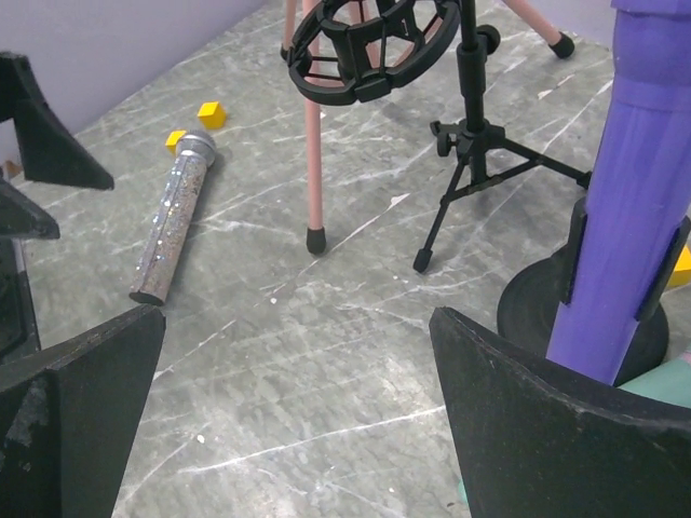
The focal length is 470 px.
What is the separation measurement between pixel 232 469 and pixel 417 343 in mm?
188

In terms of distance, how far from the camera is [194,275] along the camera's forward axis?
50.8cm

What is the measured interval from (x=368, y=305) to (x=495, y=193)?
0.164 m

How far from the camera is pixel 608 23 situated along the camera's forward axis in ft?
1.682

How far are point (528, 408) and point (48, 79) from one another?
0.859 meters

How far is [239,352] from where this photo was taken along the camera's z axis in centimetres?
44.3

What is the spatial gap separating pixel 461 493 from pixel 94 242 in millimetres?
512

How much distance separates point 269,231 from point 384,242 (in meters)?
0.132

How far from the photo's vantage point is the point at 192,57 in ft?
2.493

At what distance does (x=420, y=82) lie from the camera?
1.883 feet

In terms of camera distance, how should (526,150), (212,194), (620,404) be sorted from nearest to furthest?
(620,404), (526,150), (212,194)

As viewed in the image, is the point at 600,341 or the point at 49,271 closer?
the point at 600,341

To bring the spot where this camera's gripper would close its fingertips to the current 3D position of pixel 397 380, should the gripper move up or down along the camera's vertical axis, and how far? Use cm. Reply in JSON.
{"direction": "down", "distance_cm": 8.2}

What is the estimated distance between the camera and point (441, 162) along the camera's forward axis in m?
0.500

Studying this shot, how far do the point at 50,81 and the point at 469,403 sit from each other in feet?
2.752

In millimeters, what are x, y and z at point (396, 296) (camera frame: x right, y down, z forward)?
(46, 34, 431)

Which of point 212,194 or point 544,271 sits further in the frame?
point 212,194

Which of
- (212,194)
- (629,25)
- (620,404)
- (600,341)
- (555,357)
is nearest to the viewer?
(620,404)

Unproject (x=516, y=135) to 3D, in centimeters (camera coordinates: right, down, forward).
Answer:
(17.4, -12.6, 49.1)

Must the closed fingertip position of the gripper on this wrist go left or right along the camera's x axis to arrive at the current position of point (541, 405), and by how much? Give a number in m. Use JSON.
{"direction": "right", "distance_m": 0.049}

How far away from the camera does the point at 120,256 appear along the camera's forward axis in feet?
1.830

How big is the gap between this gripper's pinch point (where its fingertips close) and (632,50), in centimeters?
14.0

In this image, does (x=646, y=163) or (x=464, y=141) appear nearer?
(x=646, y=163)

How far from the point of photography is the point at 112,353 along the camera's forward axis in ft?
0.363

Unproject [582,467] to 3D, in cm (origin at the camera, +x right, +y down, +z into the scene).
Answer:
(3.3, 2.9, 6.8)

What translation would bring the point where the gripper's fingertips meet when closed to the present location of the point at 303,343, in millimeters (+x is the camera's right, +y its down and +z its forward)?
(-22, 60, 281)

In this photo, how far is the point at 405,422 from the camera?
37.1cm
